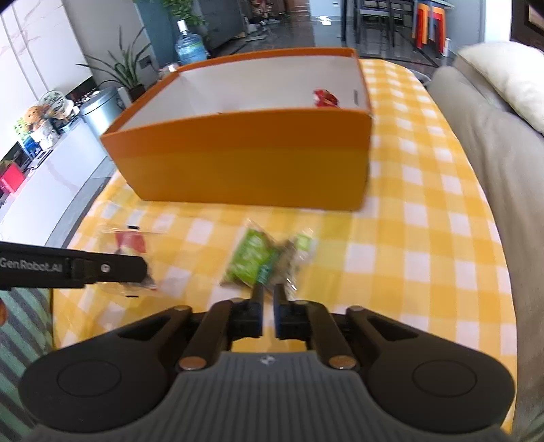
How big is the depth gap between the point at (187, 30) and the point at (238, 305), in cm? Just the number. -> 163.4
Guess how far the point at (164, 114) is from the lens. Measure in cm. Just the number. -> 34.9
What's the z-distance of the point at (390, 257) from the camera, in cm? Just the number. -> 21.3
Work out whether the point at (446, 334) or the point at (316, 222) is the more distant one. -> point at (316, 222)
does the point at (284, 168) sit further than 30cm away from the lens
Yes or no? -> no
